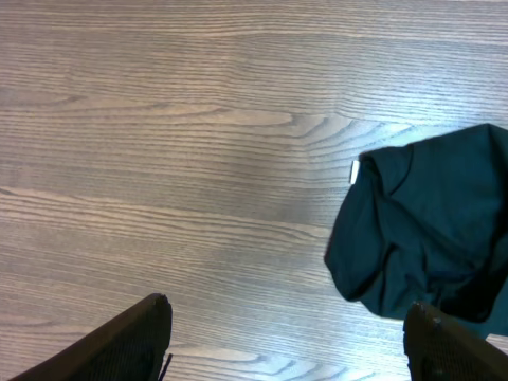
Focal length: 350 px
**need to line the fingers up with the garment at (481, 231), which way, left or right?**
Right, that's it.

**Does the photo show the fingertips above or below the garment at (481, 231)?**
The fingertips appear below the garment at (481, 231) in the photo.

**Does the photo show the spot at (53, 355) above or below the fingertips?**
In the photo, the spot at (53, 355) is below the fingertips.

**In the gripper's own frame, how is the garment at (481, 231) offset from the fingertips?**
You'd move 20.0 centimeters to the right, 12.3 centimeters down and 23.3 centimeters forward.

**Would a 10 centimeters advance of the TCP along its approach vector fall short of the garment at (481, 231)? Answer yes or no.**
yes

